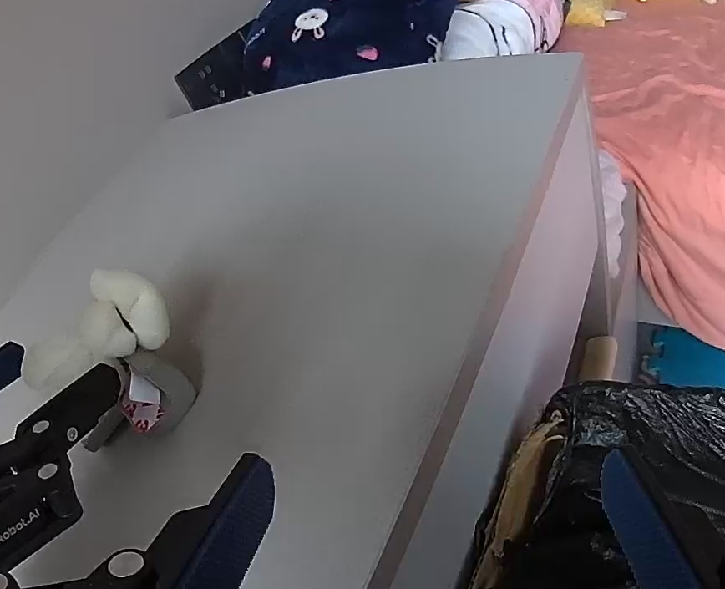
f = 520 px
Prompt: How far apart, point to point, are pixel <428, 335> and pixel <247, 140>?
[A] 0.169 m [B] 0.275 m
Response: [B] 0.275 m

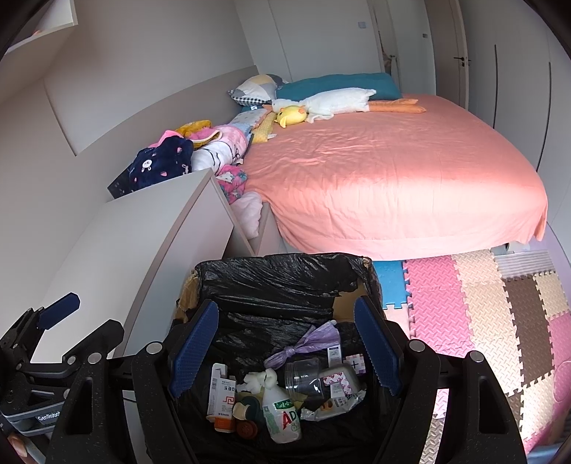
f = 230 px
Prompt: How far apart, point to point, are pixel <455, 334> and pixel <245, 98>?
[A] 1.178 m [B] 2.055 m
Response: [B] 2.055 m

